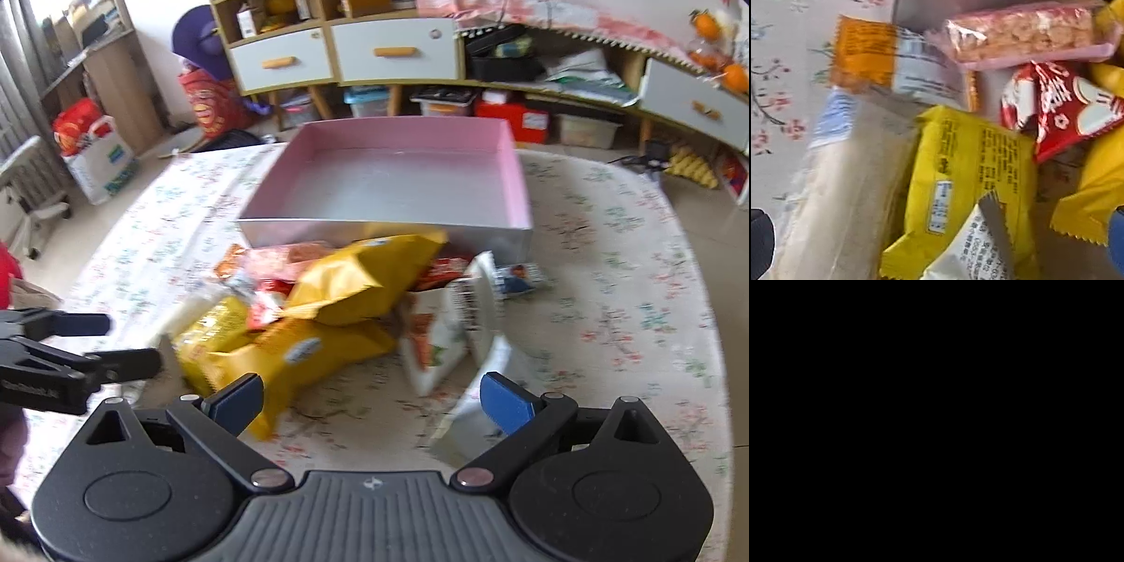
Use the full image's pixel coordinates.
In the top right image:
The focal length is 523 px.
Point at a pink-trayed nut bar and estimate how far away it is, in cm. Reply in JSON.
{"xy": [1028, 31], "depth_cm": 23.5}
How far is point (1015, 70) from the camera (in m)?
0.272
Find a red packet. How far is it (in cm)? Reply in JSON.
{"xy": [1056, 111], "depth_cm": 22.1}
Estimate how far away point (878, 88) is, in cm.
24.0
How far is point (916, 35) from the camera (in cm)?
26.5
